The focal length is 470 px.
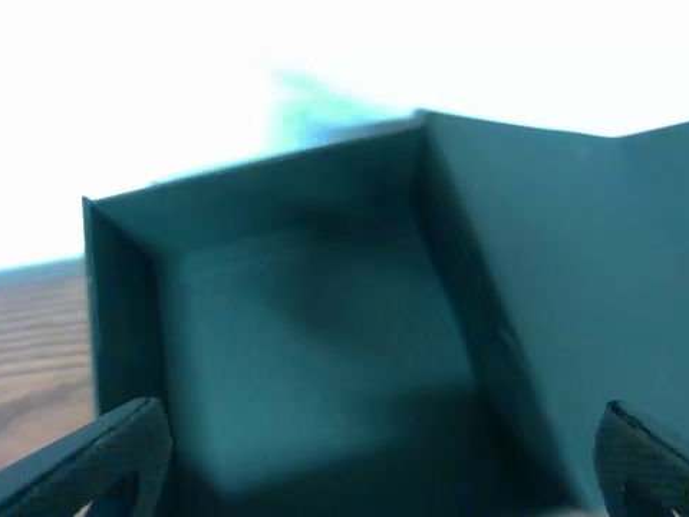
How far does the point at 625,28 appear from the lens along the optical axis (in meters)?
0.262

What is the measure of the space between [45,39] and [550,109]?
0.296m

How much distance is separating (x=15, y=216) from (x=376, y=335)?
0.259m

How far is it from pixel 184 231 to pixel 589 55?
28.7 cm

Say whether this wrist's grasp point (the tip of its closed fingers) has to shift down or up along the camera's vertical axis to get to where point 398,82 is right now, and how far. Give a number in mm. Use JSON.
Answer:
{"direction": "up", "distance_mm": 139}

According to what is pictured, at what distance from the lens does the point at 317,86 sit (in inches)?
10.85

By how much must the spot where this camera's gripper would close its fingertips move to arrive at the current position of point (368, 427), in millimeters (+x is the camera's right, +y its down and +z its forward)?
(9, 68, 186)

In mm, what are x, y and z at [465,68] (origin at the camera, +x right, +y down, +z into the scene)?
(73, -115, 276)

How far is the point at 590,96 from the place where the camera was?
0.306 meters

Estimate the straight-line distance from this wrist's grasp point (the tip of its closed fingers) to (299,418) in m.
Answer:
0.204

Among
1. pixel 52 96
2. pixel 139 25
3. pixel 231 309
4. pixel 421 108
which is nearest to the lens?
pixel 139 25

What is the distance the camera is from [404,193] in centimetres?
33.8

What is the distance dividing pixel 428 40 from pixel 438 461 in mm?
241

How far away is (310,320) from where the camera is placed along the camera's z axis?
1.030ft

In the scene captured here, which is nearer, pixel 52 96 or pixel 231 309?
pixel 52 96

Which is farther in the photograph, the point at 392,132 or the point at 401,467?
the point at 392,132

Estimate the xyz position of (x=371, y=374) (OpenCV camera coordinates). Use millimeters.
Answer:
(18, 73, 296)

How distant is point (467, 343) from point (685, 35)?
0.236 m

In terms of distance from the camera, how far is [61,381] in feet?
0.952

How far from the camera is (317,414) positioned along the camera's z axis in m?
0.287

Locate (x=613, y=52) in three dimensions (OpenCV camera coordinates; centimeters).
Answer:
(16.8, -12.8, 27.6)

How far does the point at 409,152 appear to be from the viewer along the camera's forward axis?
1.031ft

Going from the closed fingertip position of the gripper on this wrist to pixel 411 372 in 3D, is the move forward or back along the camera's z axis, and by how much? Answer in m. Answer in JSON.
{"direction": "forward", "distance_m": 0.200}

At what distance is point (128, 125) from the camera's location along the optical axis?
28.0 centimetres

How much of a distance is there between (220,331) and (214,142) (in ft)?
0.398

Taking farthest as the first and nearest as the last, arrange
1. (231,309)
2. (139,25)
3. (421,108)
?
(231,309) → (421,108) → (139,25)

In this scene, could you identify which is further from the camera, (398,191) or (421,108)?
(398,191)
